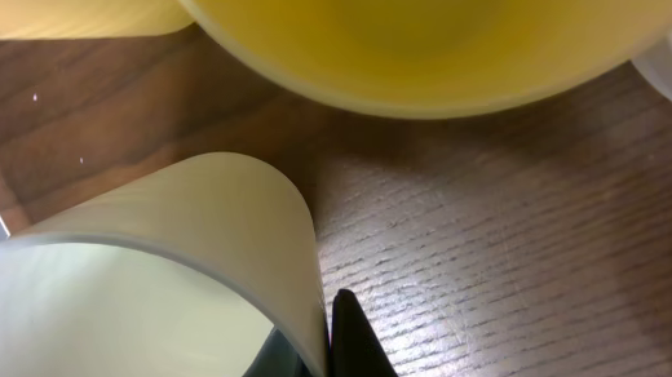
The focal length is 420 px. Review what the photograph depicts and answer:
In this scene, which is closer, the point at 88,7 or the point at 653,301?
the point at 88,7

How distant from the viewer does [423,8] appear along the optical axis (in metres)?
0.125

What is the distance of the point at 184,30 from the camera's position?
0.138 m

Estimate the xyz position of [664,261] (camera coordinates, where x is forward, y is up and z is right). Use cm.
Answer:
(13.1, -2.2, 9.9)

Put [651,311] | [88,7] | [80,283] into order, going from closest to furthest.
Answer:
[88,7] → [80,283] → [651,311]

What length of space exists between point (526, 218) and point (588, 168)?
23 millimetres

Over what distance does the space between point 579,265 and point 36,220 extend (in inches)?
7.88

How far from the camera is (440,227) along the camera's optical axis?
140mm

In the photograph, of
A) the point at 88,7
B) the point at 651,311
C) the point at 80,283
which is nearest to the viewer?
the point at 88,7

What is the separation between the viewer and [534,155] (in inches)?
5.11

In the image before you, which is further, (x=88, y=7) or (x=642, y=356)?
(x=642, y=356)

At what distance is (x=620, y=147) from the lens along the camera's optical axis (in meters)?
0.125

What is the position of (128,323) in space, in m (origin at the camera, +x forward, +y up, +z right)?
(0.124, -0.040, -0.062)

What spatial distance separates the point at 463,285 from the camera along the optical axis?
14.3cm

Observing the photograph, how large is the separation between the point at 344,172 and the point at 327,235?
0.91 inches

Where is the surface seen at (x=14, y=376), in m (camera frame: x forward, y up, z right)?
(0.097, -0.044, -0.076)

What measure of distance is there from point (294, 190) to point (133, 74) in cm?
7.1

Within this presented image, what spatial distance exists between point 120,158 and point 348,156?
0.281 feet

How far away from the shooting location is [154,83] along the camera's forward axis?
0.473 ft

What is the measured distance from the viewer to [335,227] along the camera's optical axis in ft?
0.477

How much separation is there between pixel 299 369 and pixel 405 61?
0.096m

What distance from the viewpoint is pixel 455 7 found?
0.405 feet

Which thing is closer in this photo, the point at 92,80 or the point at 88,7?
the point at 88,7
